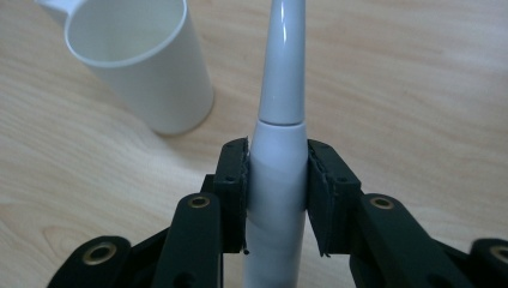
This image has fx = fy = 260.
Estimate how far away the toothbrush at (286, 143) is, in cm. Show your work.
Physical size: about 1.8 cm
Opposite edges: (252, 142), (306, 145)
Size in the image = sqrt((306 - 252)^2 + (145 - 142)^2) = 54 px
Depth = focal length * physical size / size in the image = 260 * 1.8 / 54 = 8.7 cm
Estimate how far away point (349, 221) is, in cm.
7.4
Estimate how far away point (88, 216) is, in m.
0.209
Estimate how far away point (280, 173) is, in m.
0.086
